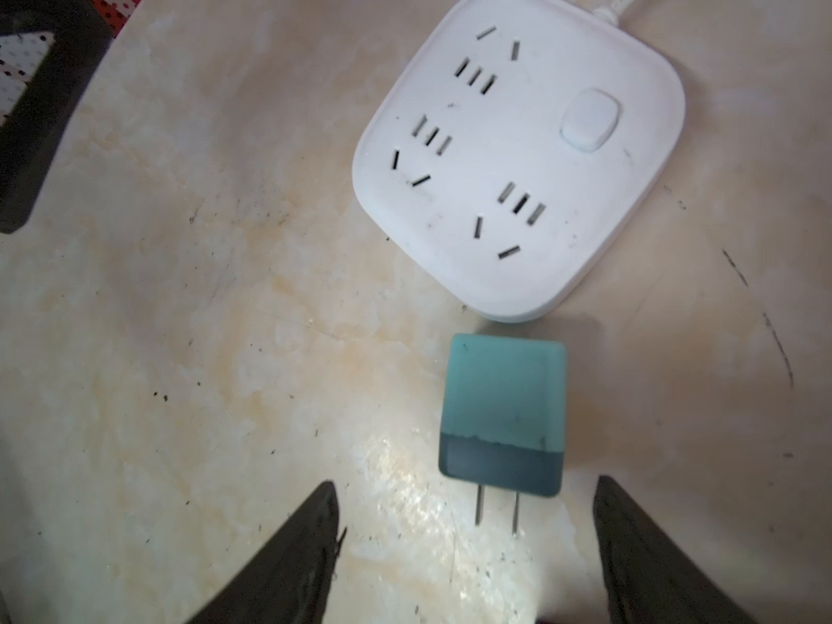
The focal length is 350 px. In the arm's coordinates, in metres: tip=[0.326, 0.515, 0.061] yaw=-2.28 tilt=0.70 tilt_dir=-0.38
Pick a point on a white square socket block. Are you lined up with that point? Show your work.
White square socket block: pixel (495, 180)
Going straight down, the gripper lands at: (469, 488)
Gap right in the picture: about 0.010 m
Gap up in the picture: about 0.096 m
Picture right, in the arm's axes = (cos(yaw), sin(yaw)) = (cos(-2.28), sin(-2.28)) = (-0.651, -0.759)
Picture up, in the arm's axes = (-sin(yaw), cos(yaw)) = (0.759, -0.651)
Move = gap right * picture right + gap up * picture up = 0.010 * (-0.651, -0.759) + 0.096 * (0.759, -0.651) = (0.066, -0.070) m
New position = tip + move = (0.326, 0.515) + (0.066, -0.070) = (0.392, 0.445) m
Distance to move = sqrt(0.066^2 + (-0.070)^2) = 0.096 m
Lined up (within 0.02 m)? 0.096 >= 0.02, so no
